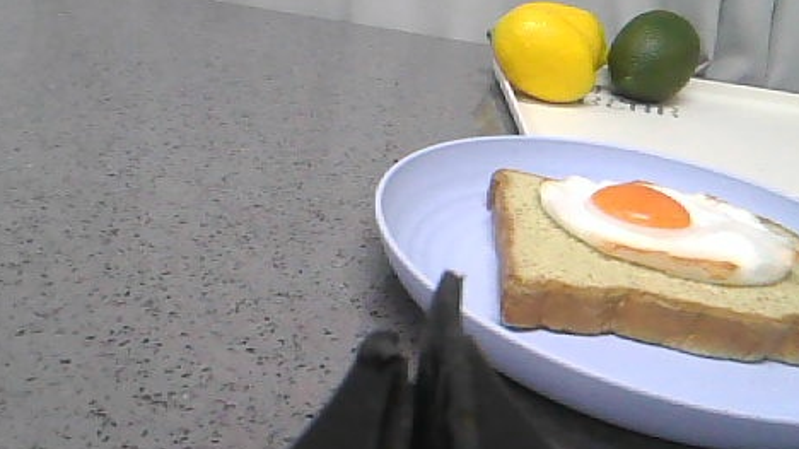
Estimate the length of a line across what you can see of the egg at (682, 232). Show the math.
Actual size ≈ 10.3 cm
Endpoints: (539, 197), (795, 261)
Apparent size = √((795 − 539)² + (261 − 197)²) = 264 px
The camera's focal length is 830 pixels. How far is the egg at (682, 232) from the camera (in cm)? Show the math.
Depth = focal length × actual size ÷ apparent size = 830 × 10.3 ÷ 264 = 32.4 cm
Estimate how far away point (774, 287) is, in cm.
32.2
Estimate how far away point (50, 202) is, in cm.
34.8
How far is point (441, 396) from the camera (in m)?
0.101
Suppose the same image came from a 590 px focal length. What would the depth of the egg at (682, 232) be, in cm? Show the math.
Depth = focal length × actual size ÷ apparent size = 590 × 10.3 ÷ 264 = 23.0 cm
